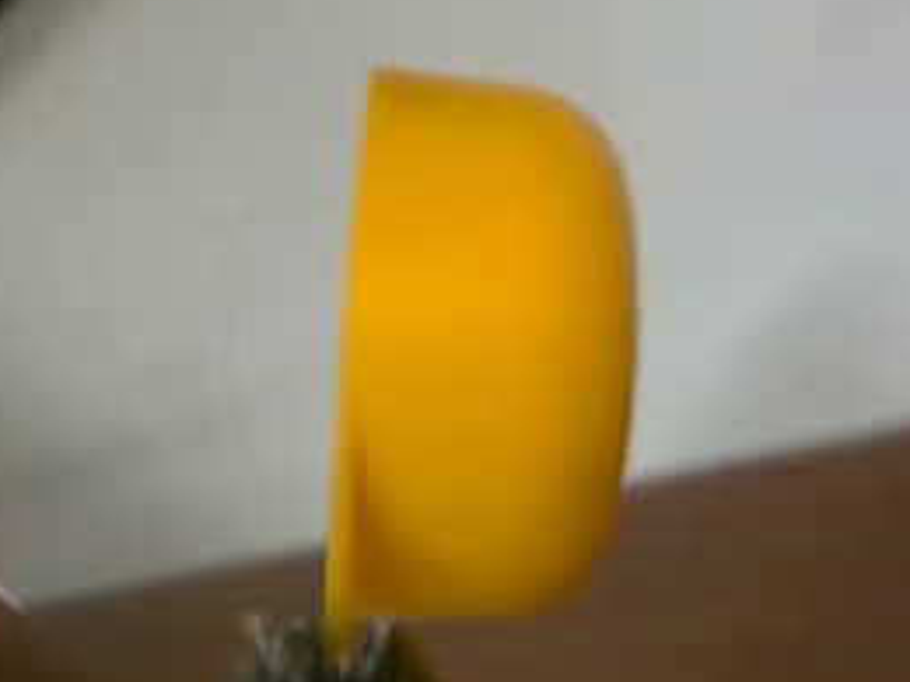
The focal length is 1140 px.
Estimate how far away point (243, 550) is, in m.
0.825
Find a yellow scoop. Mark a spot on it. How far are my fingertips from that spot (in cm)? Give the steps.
Where the fingertips would meet: pixel (355, 680), depth ≈ 9.5 cm
Yellow scoop: pixel (488, 302), depth ≈ 9.5 cm
Ahead = object depth - fingertip depth = 9.5 - 9.5 = 0.0 cm
Right of the fingertips ≈ 1.1 cm
Down from the fingertips ≈ -3.2 cm
Total distance = √(ahead² + right² + down²) = √(0.0² + 1.1² + (-3.2)²) = 3.4 cm
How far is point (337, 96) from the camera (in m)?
0.498
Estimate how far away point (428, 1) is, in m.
0.448
